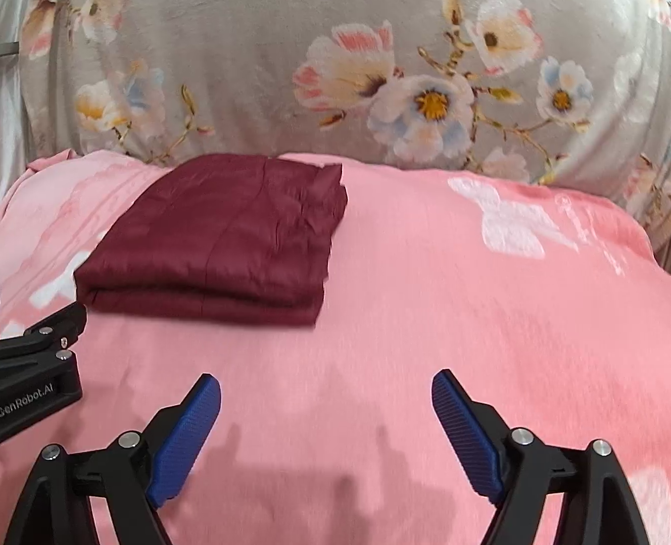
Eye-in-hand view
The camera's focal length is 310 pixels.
- Who's farther from the camera here, the grey floral cover located at (375, 72) or the spot at (471, 434)? Answer in JSON.
- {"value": "grey floral cover located at (375, 72)"}
- How distant is the spot at (158, 157) from the grey floral cover located at (375, 72)? Give it in metres. No need to be exact. Answer in JSON.
- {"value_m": 0.50}
- nearer the camera? the pink blanket located at (501, 314) or the spot at (158, 157)
Answer in JSON.
- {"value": "pink blanket located at (501, 314)"}
- Are the camera and the spot at (517, 114) separated by more than 0.4 meters? Answer in JSON.
- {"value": true}
